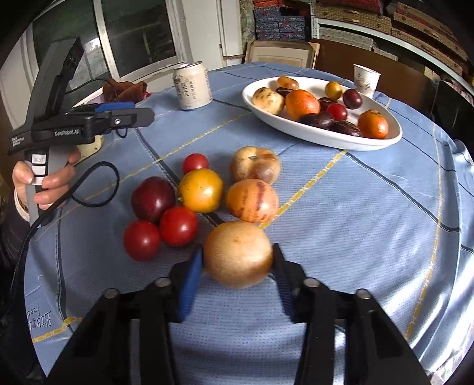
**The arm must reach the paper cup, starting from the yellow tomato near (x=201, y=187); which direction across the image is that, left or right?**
right

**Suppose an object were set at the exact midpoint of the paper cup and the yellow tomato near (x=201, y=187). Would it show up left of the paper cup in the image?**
yes

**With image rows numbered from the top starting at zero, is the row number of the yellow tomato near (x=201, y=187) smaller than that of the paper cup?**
no

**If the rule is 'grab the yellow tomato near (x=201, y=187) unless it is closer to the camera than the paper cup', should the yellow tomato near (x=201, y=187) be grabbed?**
no

